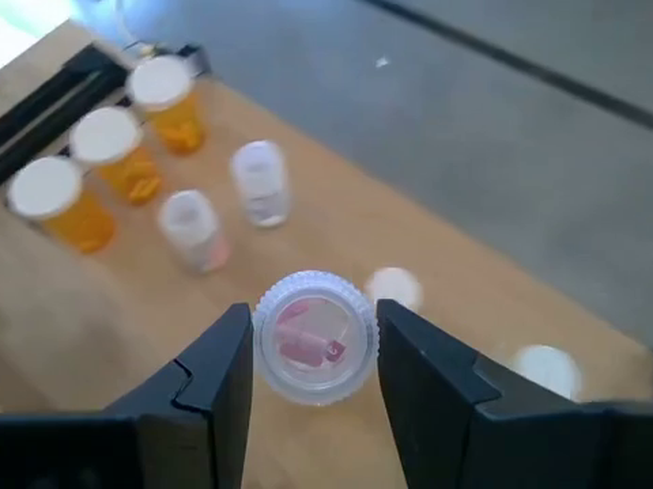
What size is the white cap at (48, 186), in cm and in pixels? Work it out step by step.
Real size ≈ 5.0 cm
Opposite edges: (9, 206), (81, 170)
Size in the image = √((81 − 9)² + (206 − 170)²) = 80 px
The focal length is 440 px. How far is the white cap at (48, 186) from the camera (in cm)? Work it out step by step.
Distance from the camera = focal length × real size / size in the image = 440 × 5.0 / 80 = 27.5 cm
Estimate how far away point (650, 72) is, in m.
1.388
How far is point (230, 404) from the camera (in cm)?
7.4
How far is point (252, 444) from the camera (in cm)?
26.4
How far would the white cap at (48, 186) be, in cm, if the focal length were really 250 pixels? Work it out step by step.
Distance from the camera = focal length × real size / size in the image = 250 × 5.0 / 80 = 15.6 cm
